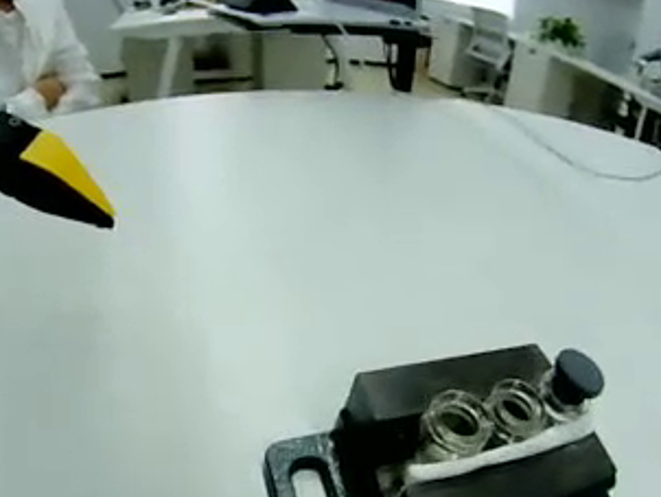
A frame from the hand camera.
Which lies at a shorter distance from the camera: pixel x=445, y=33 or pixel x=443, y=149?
pixel x=443, y=149
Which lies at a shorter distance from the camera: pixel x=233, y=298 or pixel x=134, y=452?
pixel x=134, y=452
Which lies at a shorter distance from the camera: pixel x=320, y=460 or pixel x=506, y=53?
pixel x=320, y=460
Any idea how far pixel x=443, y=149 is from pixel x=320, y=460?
about 37.8 cm
